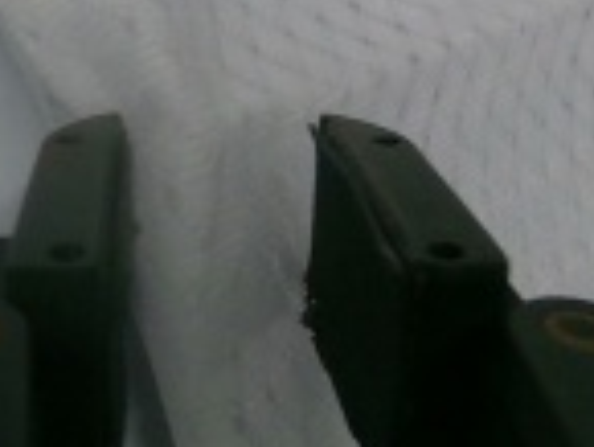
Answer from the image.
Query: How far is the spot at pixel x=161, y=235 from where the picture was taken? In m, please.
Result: around 0.125 m
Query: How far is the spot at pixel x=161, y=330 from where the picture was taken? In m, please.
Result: around 0.120 m
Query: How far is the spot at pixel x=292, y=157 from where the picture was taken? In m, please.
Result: around 0.145 m
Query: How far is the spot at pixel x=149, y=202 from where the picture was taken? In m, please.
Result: around 0.126 m
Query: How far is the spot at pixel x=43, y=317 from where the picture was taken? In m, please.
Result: around 0.074 m
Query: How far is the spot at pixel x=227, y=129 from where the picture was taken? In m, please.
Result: around 0.138 m
